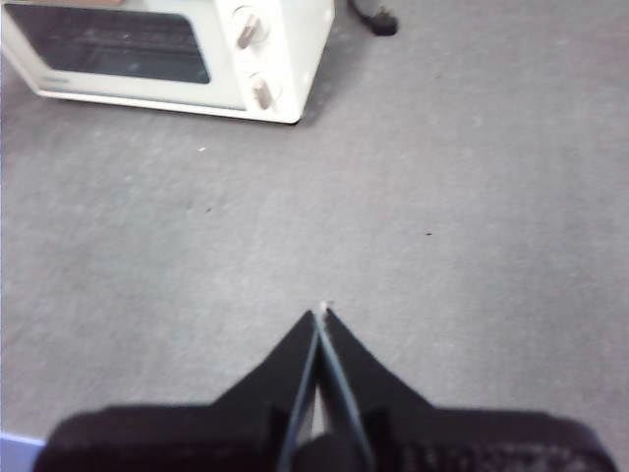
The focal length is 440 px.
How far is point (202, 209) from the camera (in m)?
0.505
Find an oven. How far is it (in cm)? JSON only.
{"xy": [285, 69], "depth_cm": 46.3}
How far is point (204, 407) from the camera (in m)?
0.058
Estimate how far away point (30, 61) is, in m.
0.539
